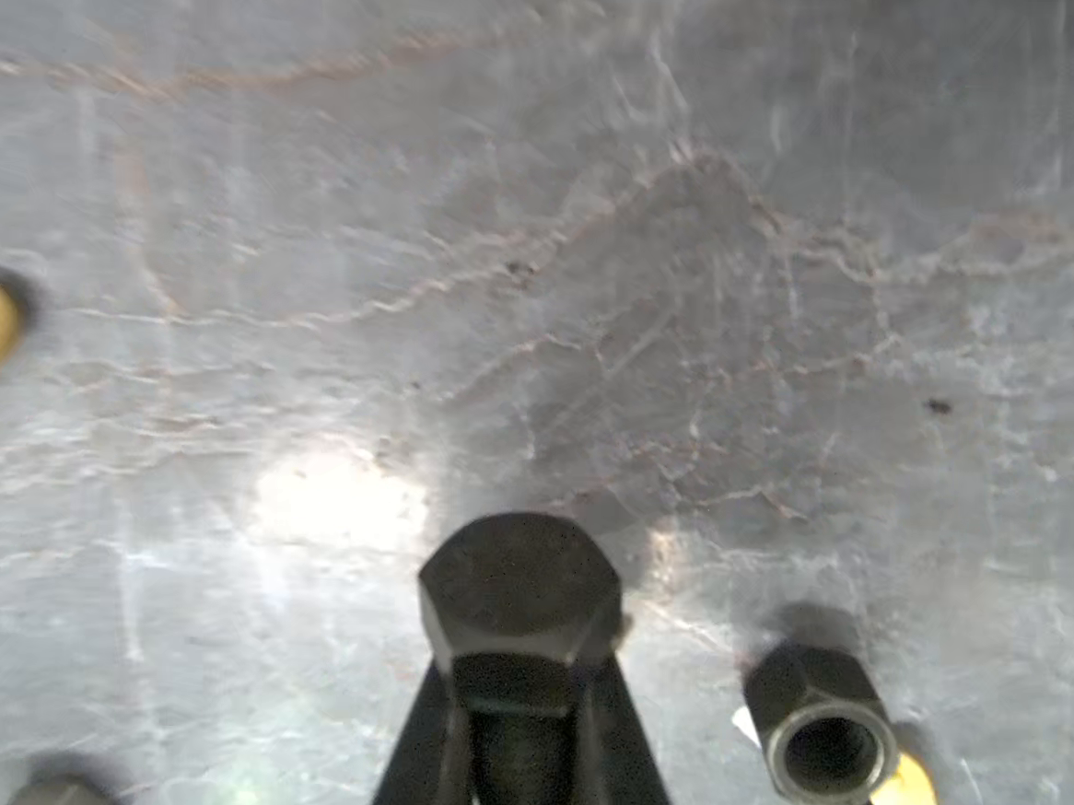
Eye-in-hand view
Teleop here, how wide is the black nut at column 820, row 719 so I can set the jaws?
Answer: 0.020 m
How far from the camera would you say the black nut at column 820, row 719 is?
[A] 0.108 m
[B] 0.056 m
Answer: [A] 0.108 m
